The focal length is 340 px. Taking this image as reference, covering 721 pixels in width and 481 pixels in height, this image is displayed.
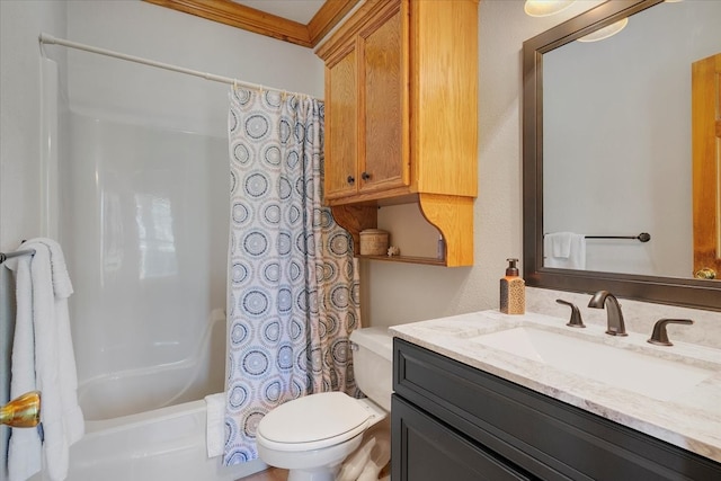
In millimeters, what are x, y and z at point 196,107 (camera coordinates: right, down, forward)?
(-1066, -864, 2203)

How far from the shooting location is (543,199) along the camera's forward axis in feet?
3.87

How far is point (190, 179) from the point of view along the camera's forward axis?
7.32 feet

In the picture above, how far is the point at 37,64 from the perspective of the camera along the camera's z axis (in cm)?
127

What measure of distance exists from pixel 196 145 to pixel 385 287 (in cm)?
154

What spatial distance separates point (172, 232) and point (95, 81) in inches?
37.1

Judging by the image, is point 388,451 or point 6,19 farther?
point 388,451

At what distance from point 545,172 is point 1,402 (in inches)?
65.9

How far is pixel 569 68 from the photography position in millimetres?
1120

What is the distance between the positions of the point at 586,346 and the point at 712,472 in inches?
19.9

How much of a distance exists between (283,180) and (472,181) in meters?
0.96

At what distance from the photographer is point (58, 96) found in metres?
1.48

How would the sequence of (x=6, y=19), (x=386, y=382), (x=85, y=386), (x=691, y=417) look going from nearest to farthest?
(x=691, y=417) → (x=6, y=19) → (x=386, y=382) → (x=85, y=386)

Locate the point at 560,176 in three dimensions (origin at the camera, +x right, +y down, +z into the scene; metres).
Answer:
(0.68, -0.22, 1.15)

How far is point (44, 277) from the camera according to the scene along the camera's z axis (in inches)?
36.6

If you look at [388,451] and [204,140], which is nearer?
[388,451]

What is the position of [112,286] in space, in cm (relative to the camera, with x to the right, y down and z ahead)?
(-148, 28, 202)

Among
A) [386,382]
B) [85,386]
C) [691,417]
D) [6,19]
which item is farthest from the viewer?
[85,386]

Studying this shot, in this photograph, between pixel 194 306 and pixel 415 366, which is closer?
pixel 415 366

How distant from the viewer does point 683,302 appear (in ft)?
2.87

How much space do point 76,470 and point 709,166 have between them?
93.3 inches

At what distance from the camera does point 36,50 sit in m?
1.25

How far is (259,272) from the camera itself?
1697 mm
